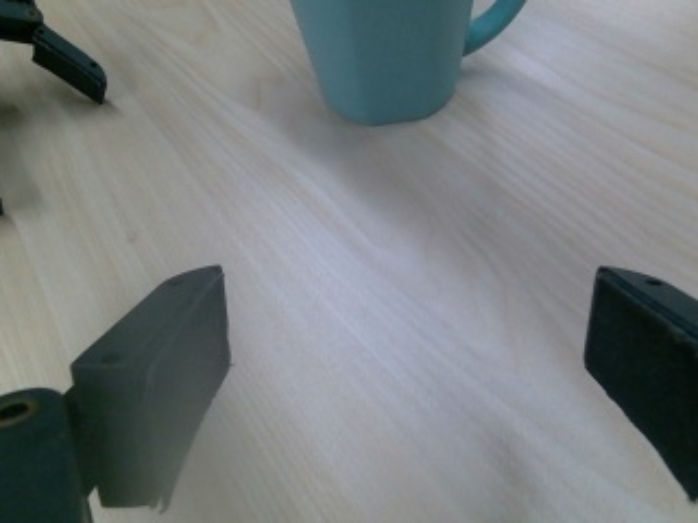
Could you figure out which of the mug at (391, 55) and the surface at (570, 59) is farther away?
The surface at (570, 59)

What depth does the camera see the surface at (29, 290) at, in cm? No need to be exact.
21 centimeters

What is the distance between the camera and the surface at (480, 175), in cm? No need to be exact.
21 centimeters

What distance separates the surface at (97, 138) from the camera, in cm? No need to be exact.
26 centimeters

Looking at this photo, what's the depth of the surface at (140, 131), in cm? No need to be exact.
26 centimeters

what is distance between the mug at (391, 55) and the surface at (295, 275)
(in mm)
101 millimeters

